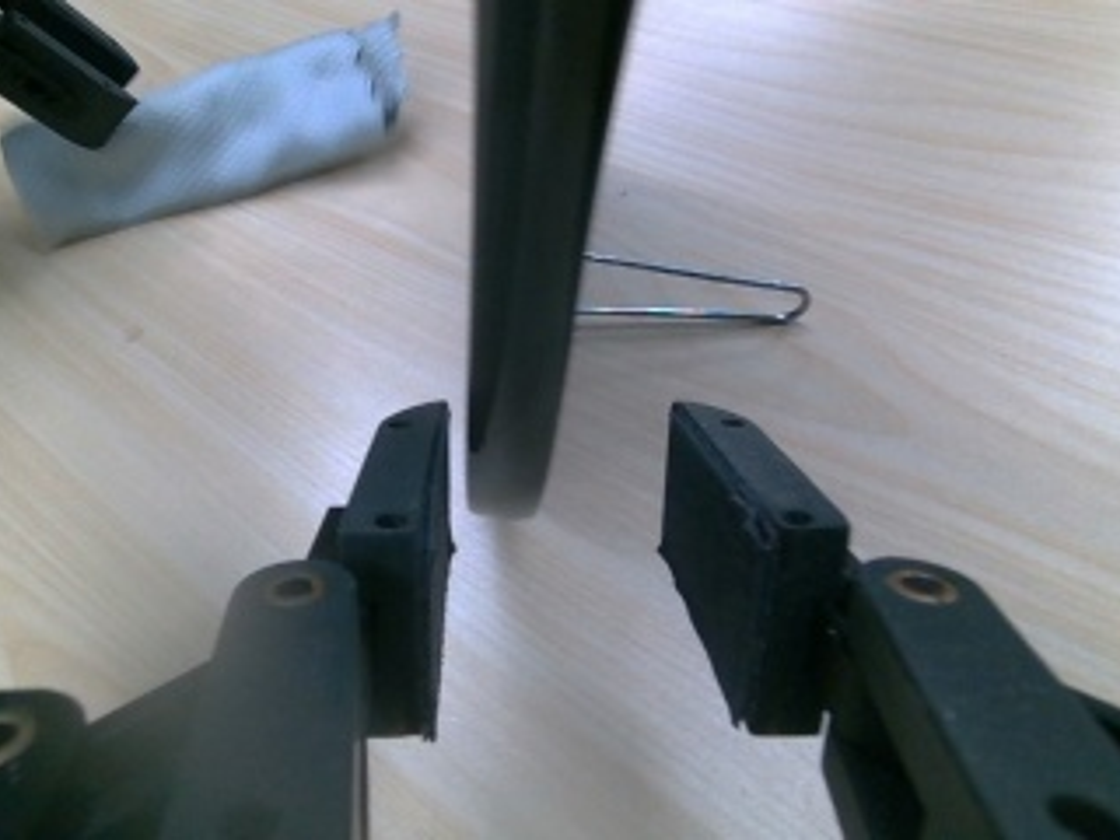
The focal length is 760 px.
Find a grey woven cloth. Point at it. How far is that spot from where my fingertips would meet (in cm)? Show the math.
Where the fingertips would meet: at (552, 463), depth: about 11.2 cm
Grey woven cloth: at (285, 113), depth: about 25.9 cm
Ahead = object depth - fingertip depth = 25.9 - 11.2 = 14.7 cm
Right of the fingertips: about -8.0 cm
Down from the fingertips: about -11.1 cm
Distance = sqrt(ahead^2 + right^2 + down^2) = sqrt(14.7^2 + (-8.0)^2 + (-11.1)^2) = 20.1 cm
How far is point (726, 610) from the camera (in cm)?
8.2
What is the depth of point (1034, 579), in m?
0.158
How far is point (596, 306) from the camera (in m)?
0.219
